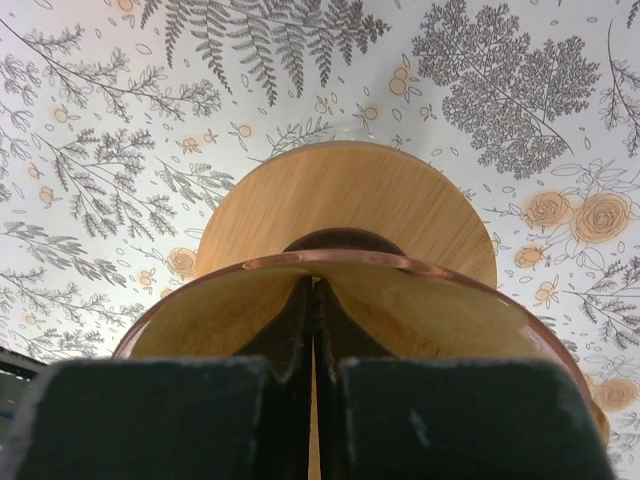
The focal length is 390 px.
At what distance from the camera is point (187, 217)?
308 millimetres

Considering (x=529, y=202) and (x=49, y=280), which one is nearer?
(x=529, y=202)

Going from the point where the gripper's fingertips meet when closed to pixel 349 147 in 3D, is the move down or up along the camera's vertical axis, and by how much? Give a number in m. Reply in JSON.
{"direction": "up", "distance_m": 0.050}

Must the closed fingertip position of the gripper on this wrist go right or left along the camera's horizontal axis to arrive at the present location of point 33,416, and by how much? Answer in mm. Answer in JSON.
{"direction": "left", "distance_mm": 21}

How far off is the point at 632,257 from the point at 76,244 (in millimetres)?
444

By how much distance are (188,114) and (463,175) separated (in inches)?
7.84

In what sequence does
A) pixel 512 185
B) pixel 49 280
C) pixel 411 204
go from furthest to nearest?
pixel 49 280, pixel 512 185, pixel 411 204

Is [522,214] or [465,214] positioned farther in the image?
[522,214]

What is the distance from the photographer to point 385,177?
13.7 centimetres

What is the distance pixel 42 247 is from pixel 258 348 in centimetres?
33.1

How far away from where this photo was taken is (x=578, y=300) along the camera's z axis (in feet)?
1.034

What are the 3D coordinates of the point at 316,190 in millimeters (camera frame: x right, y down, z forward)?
(-1, -18, 142)

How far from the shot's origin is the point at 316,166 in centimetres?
13.8

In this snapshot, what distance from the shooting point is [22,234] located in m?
0.325

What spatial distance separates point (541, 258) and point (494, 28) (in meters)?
0.170

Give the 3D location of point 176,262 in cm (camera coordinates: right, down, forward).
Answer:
(-11.8, 1.8, 32.6)

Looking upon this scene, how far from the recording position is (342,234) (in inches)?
5.81

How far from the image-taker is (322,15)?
0.242 metres

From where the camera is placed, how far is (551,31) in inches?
9.33

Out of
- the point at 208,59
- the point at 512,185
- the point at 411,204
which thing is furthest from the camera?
the point at 512,185

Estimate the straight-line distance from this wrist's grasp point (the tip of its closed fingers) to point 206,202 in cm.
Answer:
18.0

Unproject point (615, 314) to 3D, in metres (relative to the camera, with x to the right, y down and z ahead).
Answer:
(0.244, 0.060, 0.318)

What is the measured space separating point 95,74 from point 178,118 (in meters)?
0.062

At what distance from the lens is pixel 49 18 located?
0.254 m

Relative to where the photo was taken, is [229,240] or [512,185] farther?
[512,185]

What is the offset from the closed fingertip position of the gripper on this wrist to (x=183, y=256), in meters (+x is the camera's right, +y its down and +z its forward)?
(-0.109, -0.005, 0.174)

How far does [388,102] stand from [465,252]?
149 mm
